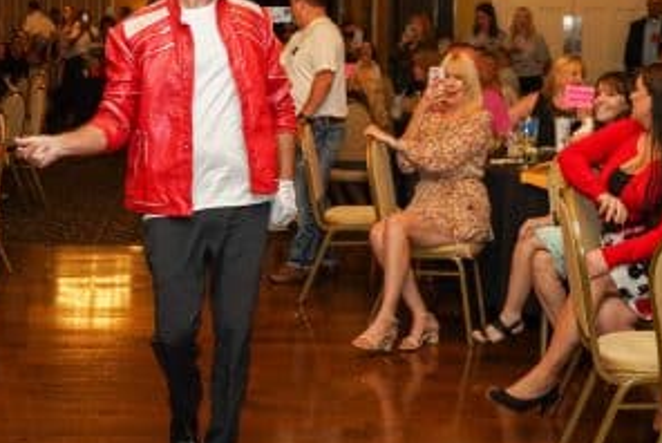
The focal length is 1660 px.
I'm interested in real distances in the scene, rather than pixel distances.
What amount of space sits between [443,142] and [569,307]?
57.0 inches

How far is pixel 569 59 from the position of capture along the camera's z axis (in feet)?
28.3

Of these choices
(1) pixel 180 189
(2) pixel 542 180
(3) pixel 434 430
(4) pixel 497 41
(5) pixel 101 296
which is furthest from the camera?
(4) pixel 497 41

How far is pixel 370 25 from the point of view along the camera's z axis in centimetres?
2183

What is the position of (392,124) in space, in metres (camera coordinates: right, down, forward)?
(0.44, -0.69, 11.80)

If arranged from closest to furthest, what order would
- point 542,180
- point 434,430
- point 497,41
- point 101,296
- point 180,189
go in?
1. point 180,189
2. point 434,430
3. point 542,180
4. point 101,296
5. point 497,41

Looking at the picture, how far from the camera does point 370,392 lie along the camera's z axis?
241 inches

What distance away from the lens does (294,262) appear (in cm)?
889

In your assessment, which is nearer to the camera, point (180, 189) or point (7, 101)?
point (180, 189)

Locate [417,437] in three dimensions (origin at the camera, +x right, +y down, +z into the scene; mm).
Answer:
(282, 710, 5460)

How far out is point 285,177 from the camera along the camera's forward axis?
15.8 ft

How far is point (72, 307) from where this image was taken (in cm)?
783

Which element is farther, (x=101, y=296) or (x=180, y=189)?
(x=101, y=296)

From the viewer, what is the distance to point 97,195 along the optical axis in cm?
1320

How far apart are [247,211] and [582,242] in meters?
1.06

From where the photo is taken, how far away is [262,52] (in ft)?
15.4

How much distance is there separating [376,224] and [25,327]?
165 centimetres

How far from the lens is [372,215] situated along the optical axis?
8028 millimetres

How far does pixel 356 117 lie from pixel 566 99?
7.90ft

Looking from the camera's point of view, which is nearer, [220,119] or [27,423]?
[220,119]

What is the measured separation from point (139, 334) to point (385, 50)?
9.48 metres

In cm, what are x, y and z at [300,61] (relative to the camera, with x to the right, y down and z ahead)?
(-16, -86, 890)

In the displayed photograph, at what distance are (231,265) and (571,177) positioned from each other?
140 cm
